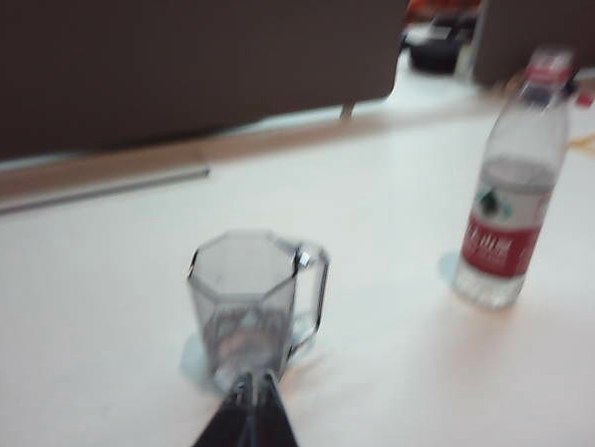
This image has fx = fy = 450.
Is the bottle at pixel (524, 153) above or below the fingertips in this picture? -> Above.
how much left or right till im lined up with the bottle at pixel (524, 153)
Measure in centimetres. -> 18.8 cm to the right.
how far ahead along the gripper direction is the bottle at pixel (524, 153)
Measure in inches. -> 11.2 in.
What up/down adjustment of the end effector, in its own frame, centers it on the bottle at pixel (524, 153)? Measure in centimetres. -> 6.1 cm down.
